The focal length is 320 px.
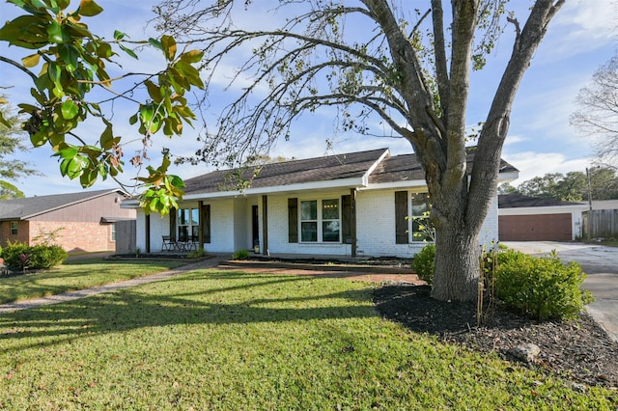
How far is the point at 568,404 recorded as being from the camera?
276 cm

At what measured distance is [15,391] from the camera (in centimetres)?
329

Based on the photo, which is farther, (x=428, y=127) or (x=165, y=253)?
(x=165, y=253)

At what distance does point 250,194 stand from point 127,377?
10.2m

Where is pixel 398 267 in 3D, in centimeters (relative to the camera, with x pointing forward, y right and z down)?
(930, 262, 183)

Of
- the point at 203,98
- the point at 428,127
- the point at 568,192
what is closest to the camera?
the point at 428,127

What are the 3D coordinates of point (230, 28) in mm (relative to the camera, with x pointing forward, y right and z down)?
(6816, -1692, -3810)

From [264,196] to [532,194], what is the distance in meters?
53.8

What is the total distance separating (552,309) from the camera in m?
4.38

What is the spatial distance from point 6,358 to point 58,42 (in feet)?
15.3

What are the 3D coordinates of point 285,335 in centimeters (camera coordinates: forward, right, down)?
(444, -33, 182)

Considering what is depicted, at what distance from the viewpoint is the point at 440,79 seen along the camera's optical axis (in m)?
5.69

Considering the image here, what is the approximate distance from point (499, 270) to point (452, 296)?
872 mm

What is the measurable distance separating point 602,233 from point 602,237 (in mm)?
288

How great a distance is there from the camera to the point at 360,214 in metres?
12.3

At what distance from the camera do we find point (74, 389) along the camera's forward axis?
130 inches

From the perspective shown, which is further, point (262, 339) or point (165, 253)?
point (165, 253)

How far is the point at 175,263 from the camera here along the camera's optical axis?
12883 millimetres

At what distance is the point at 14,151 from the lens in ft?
77.9

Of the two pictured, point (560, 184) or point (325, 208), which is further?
point (560, 184)

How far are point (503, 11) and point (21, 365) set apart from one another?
9817 mm

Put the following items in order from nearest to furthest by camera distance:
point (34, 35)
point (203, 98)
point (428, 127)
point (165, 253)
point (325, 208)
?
point (34, 35), point (428, 127), point (203, 98), point (325, 208), point (165, 253)

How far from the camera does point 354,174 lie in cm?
1130
